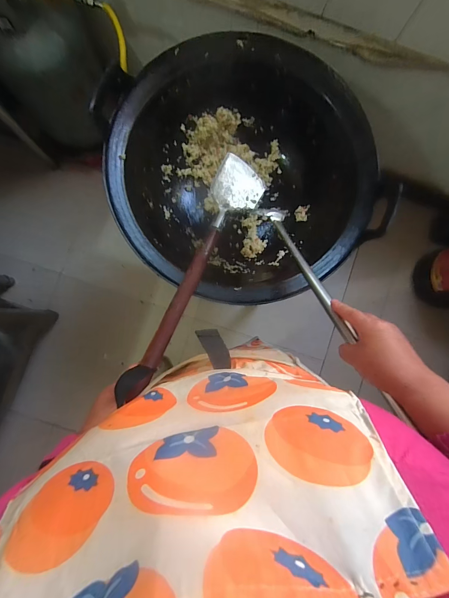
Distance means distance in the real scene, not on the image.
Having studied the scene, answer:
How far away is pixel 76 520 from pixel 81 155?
1464 mm

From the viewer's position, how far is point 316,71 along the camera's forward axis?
2.258 ft

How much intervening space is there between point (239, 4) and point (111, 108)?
0.49 m

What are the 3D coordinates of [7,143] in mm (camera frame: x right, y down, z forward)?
(-774, -556, 1116)

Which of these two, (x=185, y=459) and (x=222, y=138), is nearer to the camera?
(x=185, y=459)

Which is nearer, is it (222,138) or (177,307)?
(177,307)

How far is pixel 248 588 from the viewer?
0.13 m

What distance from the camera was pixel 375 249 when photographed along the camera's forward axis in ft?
4.51

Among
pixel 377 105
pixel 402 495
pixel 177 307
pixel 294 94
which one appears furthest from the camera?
pixel 377 105

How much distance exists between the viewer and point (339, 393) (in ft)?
0.84

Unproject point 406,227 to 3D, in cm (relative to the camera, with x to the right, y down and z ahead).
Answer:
(77.8, -30.6, 133.2)

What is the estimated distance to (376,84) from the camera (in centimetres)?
90.3

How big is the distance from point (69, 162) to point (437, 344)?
5.981 ft

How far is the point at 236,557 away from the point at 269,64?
87.0 centimetres

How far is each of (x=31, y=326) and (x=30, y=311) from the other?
65 millimetres

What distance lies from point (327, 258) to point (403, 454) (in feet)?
1.78

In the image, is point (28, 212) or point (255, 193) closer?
point (255, 193)

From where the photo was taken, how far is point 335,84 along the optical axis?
2.260ft

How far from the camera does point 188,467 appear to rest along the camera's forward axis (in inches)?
7.48

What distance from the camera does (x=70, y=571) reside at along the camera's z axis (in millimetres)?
154

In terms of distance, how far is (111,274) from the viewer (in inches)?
53.92

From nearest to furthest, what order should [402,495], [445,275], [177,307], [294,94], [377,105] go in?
[402,495], [177,307], [294,94], [377,105], [445,275]

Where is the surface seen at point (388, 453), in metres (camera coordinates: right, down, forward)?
(0.105, 0.099, 0.200)
